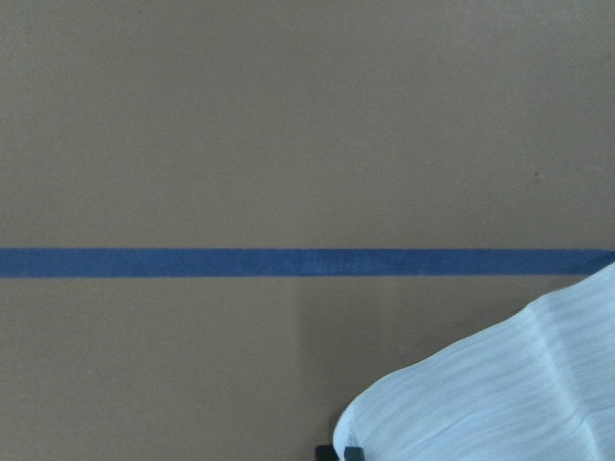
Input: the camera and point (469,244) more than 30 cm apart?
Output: no
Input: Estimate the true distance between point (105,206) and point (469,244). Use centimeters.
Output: about 13.4 cm
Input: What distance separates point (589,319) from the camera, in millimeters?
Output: about 173 mm
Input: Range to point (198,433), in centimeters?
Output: about 15.5 cm
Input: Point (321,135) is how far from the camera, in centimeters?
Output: about 16.6 cm
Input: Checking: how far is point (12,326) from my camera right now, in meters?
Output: about 0.150 m
